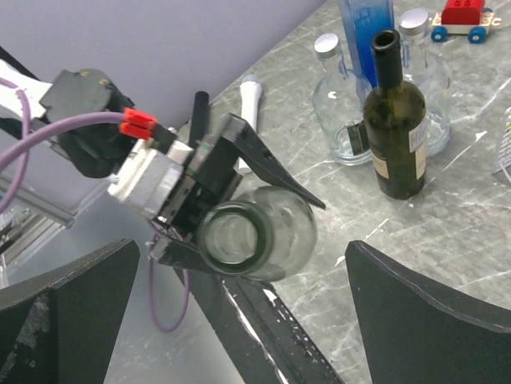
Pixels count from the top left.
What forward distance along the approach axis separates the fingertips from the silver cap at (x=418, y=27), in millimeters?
Around 347 mm to go.
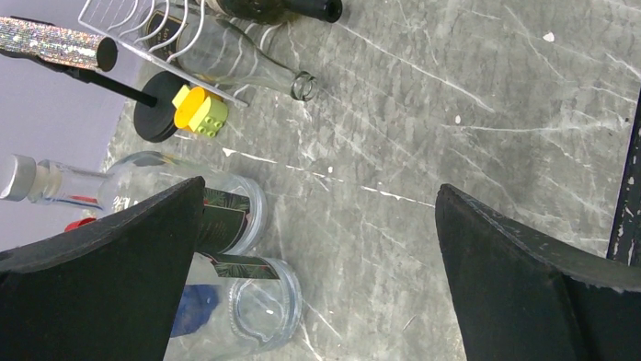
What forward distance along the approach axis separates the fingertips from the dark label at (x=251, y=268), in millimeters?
Around 58 mm to go.
